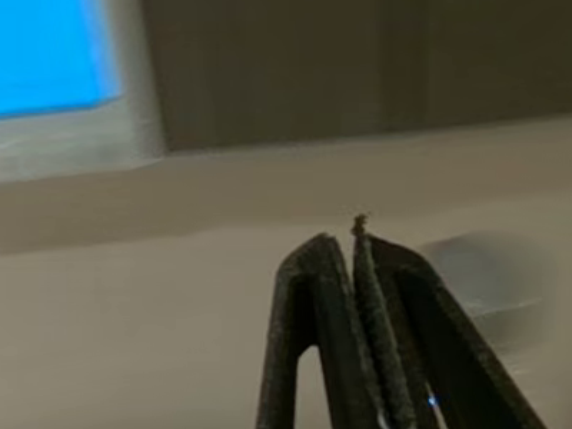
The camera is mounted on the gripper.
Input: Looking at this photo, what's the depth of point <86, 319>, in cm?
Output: 39.7 centimetres
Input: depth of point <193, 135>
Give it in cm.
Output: 34.3 centimetres
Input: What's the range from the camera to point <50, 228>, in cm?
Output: 37.2 centimetres
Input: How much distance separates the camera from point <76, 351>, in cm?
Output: 40.7 centimetres
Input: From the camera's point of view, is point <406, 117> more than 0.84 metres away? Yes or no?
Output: no
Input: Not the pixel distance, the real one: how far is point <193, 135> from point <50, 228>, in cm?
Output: 7.6 centimetres
